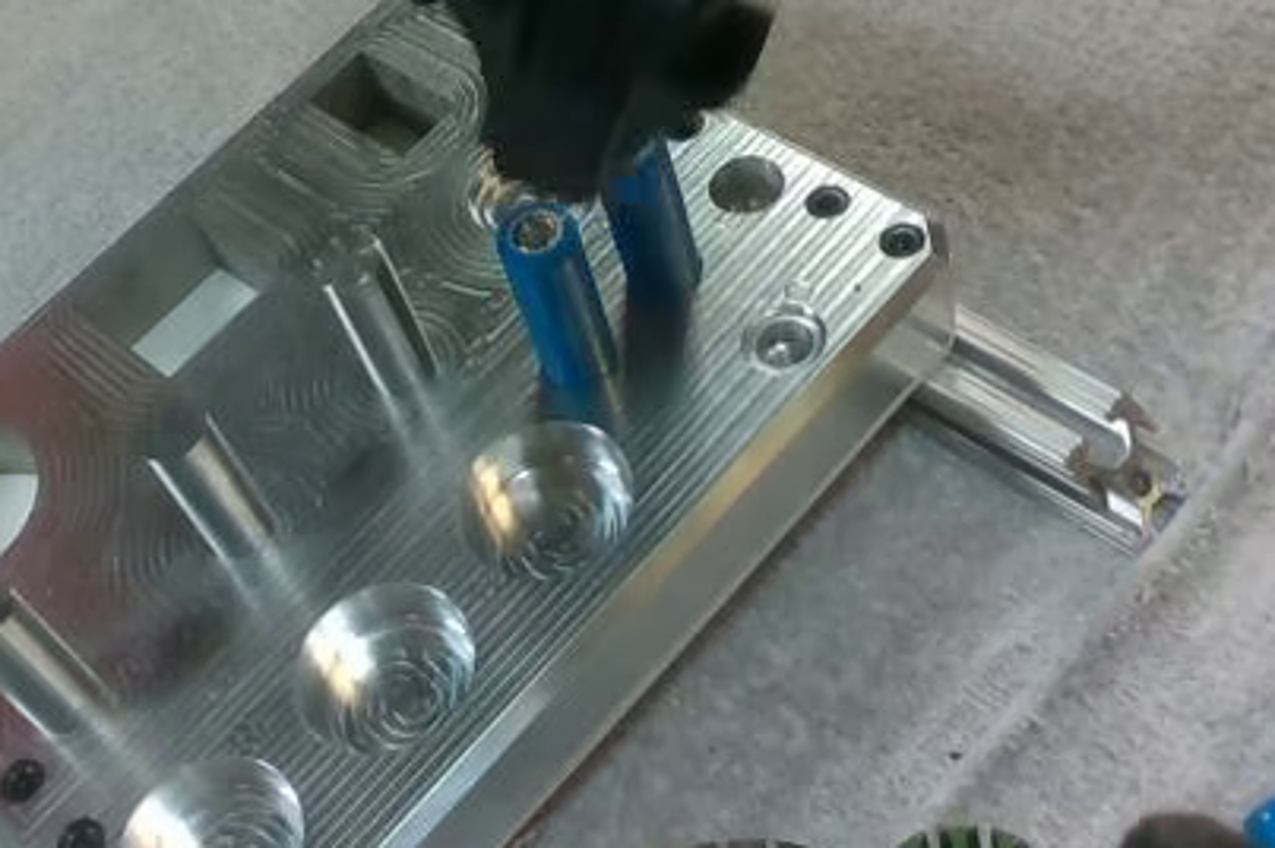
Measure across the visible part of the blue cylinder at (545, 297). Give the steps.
True size: about 1.6 cm
Edge pixels: (519, 306), (591, 282)
Size in pixels = sqrt((591 - 519)^2 + (306 - 282)^2) = 76 px
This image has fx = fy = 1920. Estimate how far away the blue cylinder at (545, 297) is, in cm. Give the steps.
Depth = focal length * true size / size in pixels = 1920 * 1.6 / 76 = 40.4 cm
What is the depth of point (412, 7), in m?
0.51
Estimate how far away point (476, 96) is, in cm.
49.3
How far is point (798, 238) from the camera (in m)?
0.44
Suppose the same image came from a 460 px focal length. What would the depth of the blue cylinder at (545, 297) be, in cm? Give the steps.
Depth = focal length * true size / size in pixels = 460 * 1.6 / 76 = 9.7 cm
